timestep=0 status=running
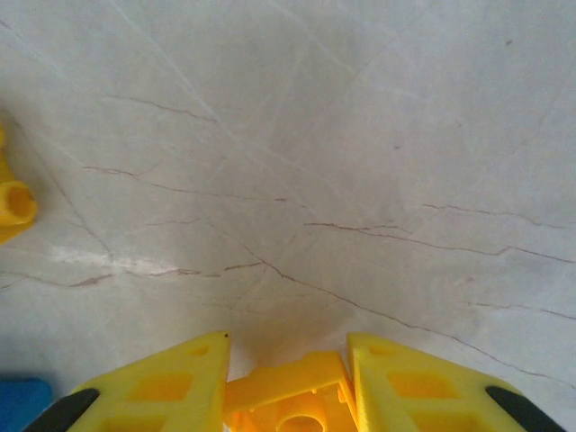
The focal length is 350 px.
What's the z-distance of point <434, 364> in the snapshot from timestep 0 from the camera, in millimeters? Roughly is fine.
71 millimetres
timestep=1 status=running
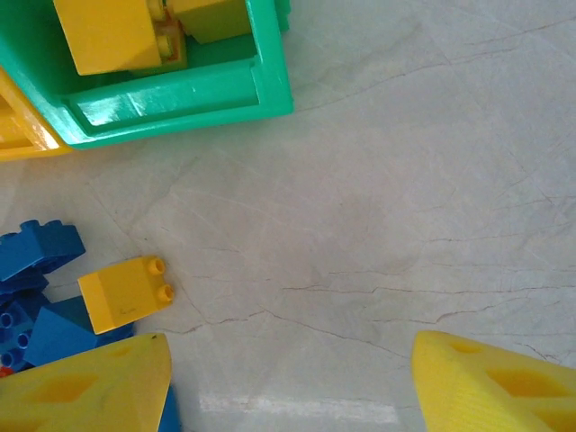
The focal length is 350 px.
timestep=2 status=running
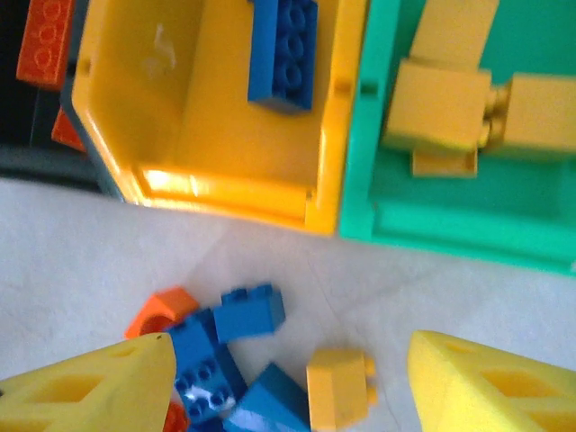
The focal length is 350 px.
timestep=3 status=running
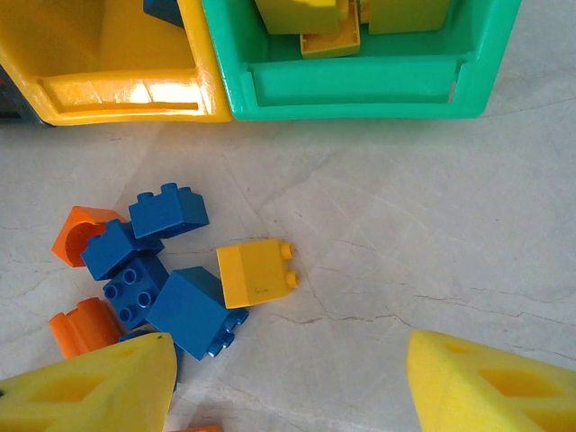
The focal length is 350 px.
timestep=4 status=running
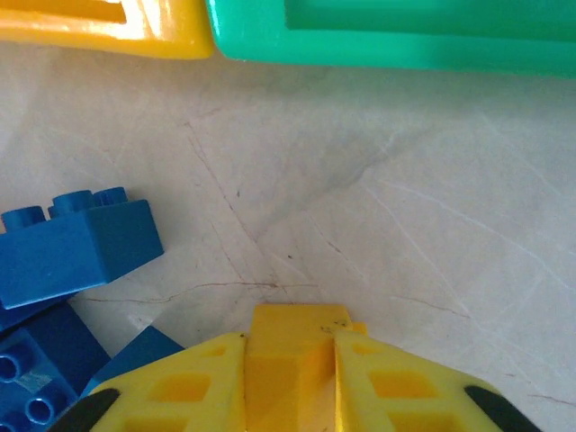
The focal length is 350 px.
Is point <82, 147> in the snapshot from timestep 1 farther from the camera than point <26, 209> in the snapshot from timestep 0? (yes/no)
yes
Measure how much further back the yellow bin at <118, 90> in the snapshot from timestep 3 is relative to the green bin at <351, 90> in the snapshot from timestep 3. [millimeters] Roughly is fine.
25 millimetres
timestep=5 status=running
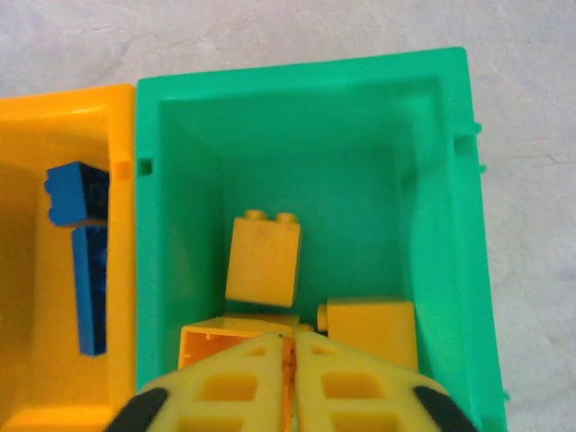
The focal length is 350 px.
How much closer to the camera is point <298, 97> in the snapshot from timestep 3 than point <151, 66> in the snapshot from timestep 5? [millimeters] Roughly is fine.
53 millimetres
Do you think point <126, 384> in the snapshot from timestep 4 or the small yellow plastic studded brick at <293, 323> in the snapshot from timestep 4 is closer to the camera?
point <126, 384> in the snapshot from timestep 4
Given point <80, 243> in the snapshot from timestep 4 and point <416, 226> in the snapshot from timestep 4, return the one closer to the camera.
point <80, 243> in the snapshot from timestep 4
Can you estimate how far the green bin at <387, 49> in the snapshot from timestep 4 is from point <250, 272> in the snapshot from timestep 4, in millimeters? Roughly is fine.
76 millimetres
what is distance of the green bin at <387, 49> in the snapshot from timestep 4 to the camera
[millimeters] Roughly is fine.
69 millimetres
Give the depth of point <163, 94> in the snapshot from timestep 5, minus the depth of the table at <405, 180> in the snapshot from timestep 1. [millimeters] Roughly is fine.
-51 millimetres
